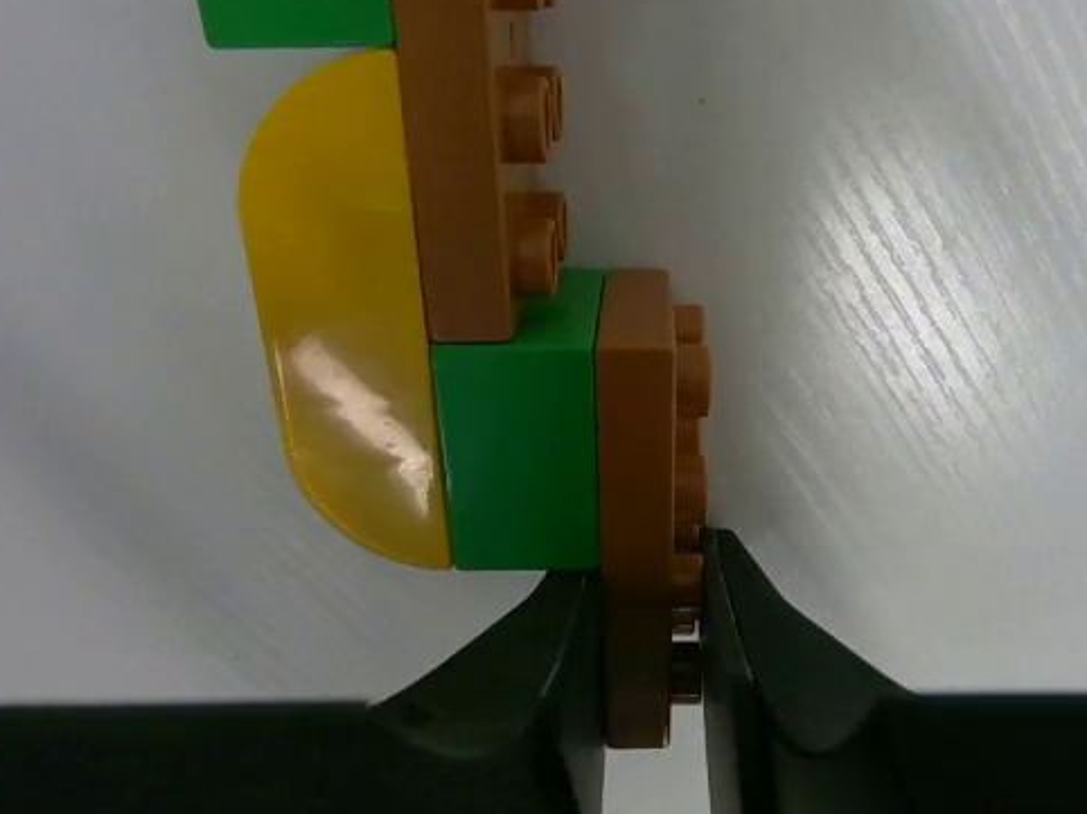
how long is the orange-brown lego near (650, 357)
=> 7 cm.
